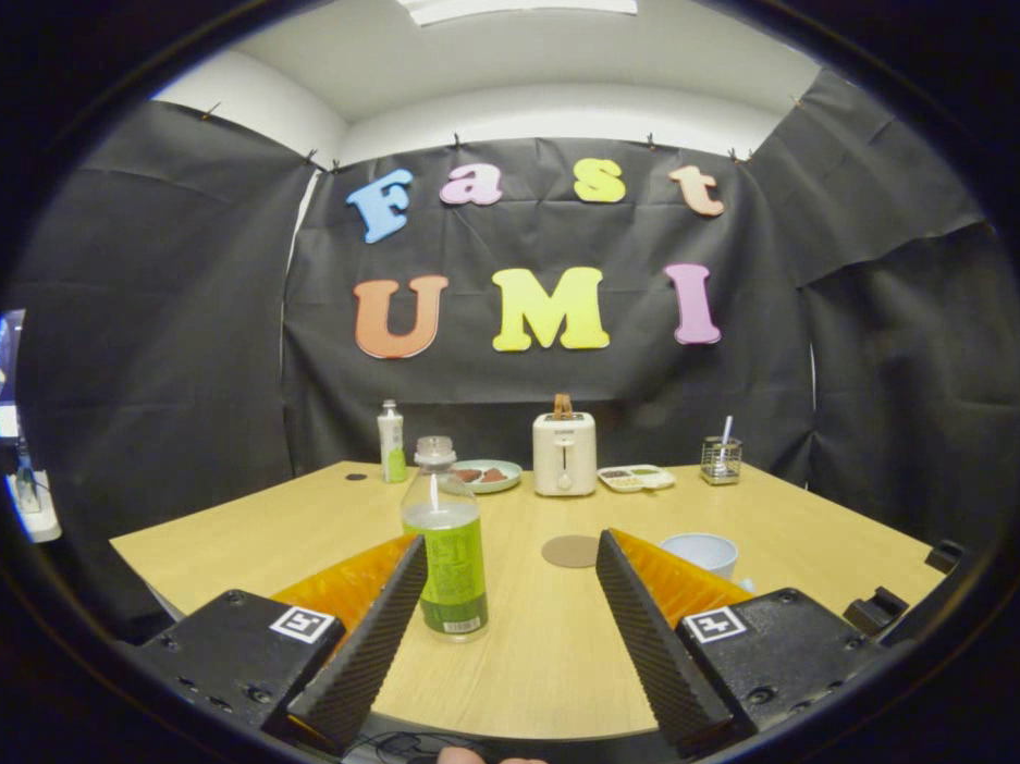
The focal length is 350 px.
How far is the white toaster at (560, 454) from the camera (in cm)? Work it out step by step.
Real span: about 11.8 cm
Endpoints: (533, 454), (595, 454)
Apparent span = 595 - 533 = 62 px
Depth = focal length * real span / apparent span = 350 * 11.8 / 62 = 66.6 cm
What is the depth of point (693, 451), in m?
0.92
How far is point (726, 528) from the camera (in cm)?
40.8
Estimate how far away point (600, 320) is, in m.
0.94
